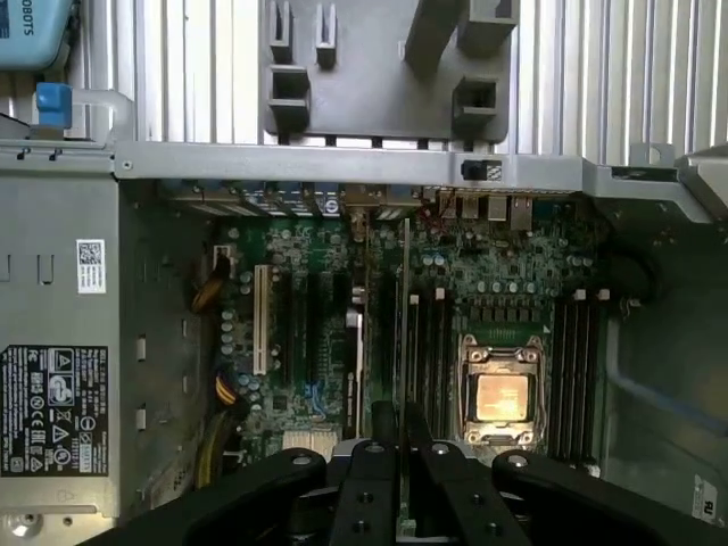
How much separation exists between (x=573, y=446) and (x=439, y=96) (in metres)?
0.318

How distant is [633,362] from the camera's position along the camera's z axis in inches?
13.80

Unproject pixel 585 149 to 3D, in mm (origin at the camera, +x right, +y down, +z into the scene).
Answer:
(195, -113, 391)

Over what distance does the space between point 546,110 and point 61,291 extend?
383 mm

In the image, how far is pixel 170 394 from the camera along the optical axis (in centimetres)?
28.1

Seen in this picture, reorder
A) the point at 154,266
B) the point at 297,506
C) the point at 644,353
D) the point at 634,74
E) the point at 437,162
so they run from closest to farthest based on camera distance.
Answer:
the point at 297,506, the point at 437,162, the point at 154,266, the point at 644,353, the point at 634,74

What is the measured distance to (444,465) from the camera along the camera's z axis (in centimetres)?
10.0

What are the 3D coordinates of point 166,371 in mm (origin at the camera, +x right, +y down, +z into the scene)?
(-122, 58, 276)

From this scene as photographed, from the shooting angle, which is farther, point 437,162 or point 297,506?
point 437,162

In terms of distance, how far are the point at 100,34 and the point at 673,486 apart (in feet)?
1.801

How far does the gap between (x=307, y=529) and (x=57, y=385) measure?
0.178m

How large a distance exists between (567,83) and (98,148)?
36.9 cm

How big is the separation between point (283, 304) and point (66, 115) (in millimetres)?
195

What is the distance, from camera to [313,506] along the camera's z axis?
97 millimetres

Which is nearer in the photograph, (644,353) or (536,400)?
(644,353)

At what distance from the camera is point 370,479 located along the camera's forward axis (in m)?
0.093

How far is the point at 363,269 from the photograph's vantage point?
0.309 metres

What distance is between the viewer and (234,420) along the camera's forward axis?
0.969 ft

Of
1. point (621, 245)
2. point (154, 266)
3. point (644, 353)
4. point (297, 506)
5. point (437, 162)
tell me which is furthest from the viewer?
point (621, 245)

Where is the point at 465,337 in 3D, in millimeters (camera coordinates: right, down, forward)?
(85, 49, 370)

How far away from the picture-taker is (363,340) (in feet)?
0.975

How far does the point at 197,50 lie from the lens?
0.369 meters
